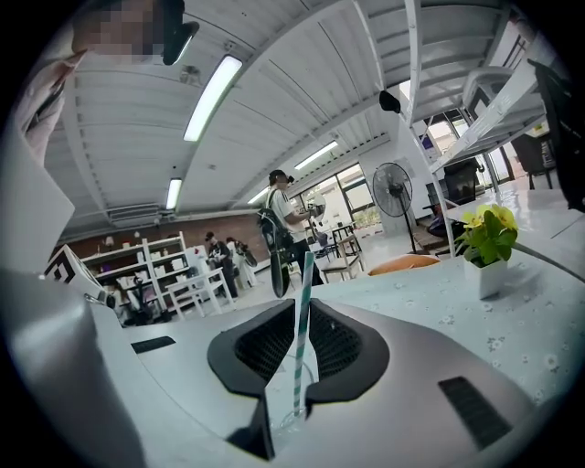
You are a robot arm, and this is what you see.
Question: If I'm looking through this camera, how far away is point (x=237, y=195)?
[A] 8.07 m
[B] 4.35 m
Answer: B

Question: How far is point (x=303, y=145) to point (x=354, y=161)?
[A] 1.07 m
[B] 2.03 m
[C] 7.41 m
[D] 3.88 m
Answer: B

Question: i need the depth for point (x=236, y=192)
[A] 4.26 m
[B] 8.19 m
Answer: A

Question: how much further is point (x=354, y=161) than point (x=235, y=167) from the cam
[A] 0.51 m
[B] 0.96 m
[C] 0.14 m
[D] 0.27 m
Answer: B

